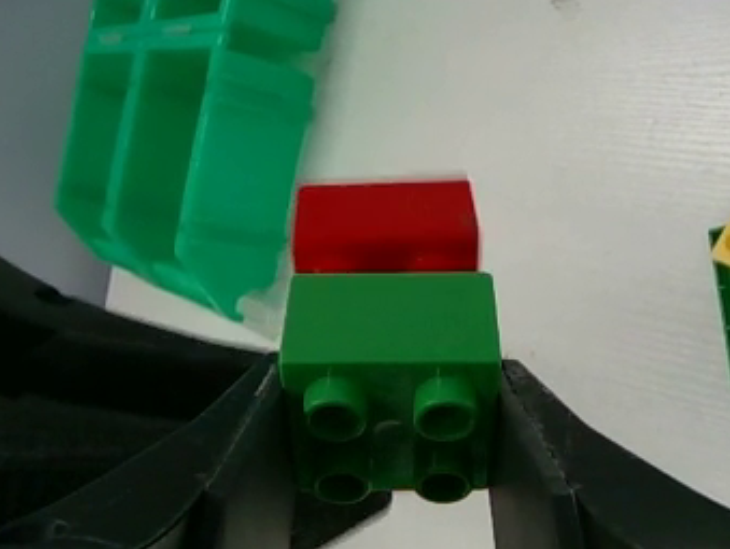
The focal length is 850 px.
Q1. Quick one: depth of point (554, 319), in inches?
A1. 15.6 in

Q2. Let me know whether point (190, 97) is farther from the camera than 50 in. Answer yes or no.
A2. no

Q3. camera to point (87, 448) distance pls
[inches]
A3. 6.1 in

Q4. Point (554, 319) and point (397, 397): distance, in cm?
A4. 28.2 cm

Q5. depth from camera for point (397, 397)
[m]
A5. 0.128 m

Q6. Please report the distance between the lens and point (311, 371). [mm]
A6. 125 mm

